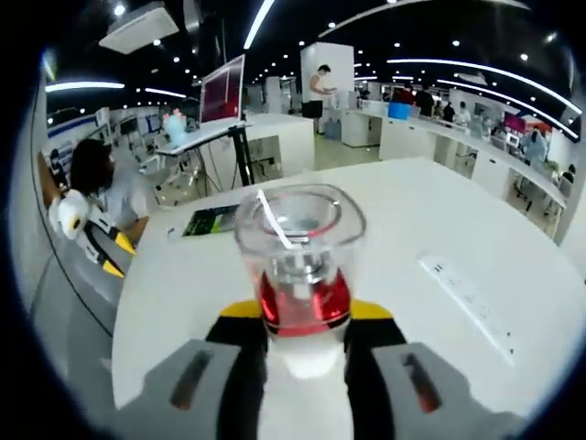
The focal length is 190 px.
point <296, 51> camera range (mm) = 3950
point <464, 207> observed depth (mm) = 421
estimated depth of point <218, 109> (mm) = 583
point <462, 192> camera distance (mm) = 494
